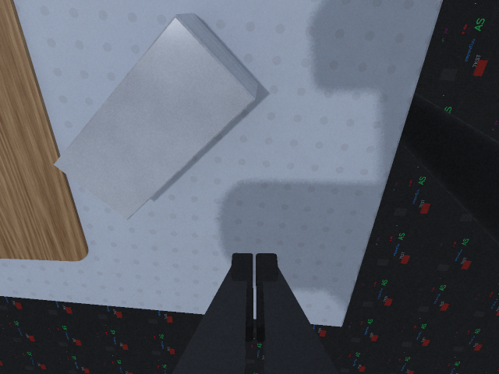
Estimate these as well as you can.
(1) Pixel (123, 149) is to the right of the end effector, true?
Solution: No
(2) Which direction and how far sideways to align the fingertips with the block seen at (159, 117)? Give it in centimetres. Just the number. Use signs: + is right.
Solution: -4.8
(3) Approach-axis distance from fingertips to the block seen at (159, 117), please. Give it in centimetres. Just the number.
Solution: 6.5
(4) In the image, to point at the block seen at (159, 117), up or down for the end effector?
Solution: up
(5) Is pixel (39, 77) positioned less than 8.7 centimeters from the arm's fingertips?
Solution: No
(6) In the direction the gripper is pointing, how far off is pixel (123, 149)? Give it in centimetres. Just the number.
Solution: 6.6
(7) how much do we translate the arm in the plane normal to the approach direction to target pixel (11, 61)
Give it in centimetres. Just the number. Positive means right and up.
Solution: [-14.2, 5.8]
